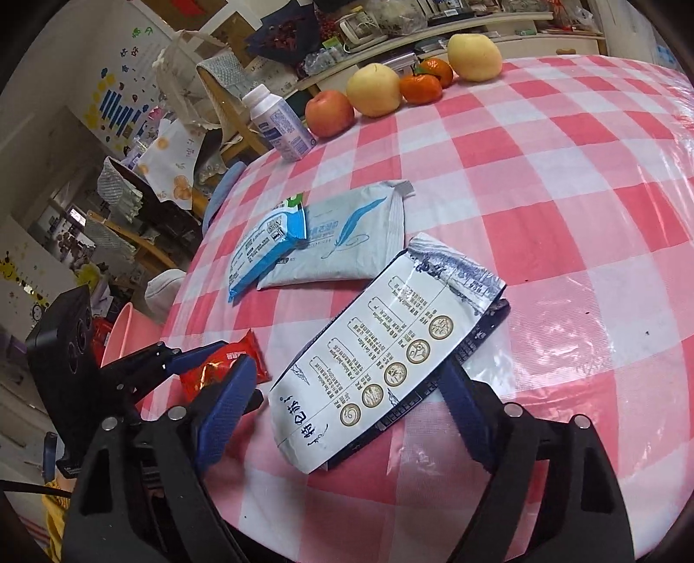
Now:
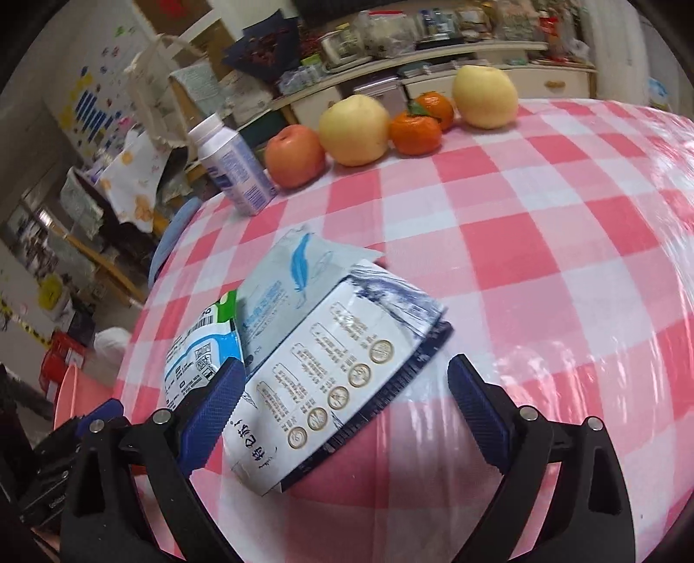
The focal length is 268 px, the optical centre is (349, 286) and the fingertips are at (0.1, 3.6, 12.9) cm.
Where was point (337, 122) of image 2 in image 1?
[360, 83]
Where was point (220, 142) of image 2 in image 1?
[269, 104]
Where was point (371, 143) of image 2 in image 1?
[388, 97]
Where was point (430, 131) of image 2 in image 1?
[431, 85]
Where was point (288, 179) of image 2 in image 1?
[325, 130]
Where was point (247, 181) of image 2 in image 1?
[292, 132]
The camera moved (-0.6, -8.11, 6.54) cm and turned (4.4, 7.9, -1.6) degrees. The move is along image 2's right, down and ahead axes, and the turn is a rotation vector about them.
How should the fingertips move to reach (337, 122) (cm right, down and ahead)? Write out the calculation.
Match in image 1: (360, 83)
Lens distortion: too large to triangulate
Estimated depth ≈ 23.5 cm
Right of the camera ≈ -1.2 cm
Down from the camera ≈ -16.7 cm
From the fingertips = (right, down, depth) − fingertips = (-1.2, -16.7, 23.5) − (0.1, 3.6, 12.9) = (-1.3, -20.3, 10.6) cm
Would the fingertips close on that exact spot? no
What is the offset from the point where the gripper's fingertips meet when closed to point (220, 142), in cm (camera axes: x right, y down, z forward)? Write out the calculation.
Match in image 1: (269, 104)
Lens distortion: too large to triangulate
Estimated depth ≈ 23.8 cm
Right of the camera ≈ -14.2 cm
Down from the camera ≈ -15.9 cm
From the fingertips = (right, down, depth) − fingertips = (-14.2, -15.9, 23.8) − (0.1, 3.6, 12.9) = (-14.3, -19.5, 10.9) cm
Would the fingertips close on that exact spot? no
